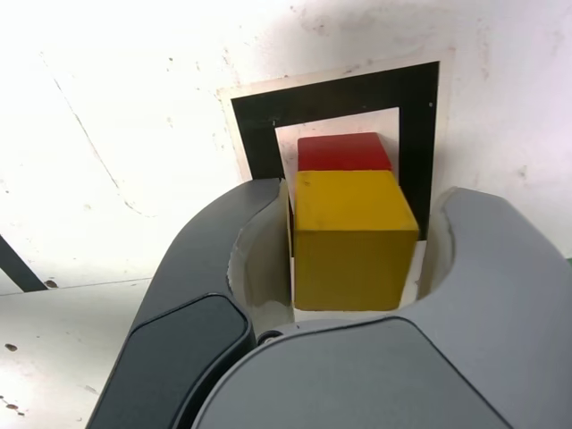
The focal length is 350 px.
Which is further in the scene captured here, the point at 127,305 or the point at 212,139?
the point at 127,305

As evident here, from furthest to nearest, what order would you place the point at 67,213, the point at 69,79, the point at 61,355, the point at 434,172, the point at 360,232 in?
1. the point at 61,355
2. the point at 67,213
3. the point at 434,172
4. the point at 69,79
5. the point at 360,232

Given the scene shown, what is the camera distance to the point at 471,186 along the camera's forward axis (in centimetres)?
19.3

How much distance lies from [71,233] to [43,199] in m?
0.027

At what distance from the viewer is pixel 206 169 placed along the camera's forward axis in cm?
19.1

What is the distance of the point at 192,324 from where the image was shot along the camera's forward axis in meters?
0.068

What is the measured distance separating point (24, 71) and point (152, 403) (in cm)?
17.5

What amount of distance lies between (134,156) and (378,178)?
0.423ft

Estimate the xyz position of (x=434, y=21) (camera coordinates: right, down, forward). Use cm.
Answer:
(6.4, -8.2, 14.7)

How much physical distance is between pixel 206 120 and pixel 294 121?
0.044 metres

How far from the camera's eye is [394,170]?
0.618 ft

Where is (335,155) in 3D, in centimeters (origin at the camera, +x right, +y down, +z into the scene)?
(2.4, -2.7, 15.7)

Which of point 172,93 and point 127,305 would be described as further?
point 127,305

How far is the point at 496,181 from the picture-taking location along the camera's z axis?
0.627 feet

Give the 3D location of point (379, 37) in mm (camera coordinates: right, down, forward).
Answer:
(42, -77, 151)

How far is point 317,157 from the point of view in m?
0.156

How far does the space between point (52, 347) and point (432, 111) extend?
1.117ft

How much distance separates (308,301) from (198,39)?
0.397ft

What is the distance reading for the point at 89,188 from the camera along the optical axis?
0.199 metres

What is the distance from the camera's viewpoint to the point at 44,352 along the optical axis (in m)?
0.301

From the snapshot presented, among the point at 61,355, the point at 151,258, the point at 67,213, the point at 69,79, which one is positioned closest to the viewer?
the point at 69,79

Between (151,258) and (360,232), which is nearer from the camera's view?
(360,232)

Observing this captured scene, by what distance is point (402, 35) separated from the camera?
0.492 feet
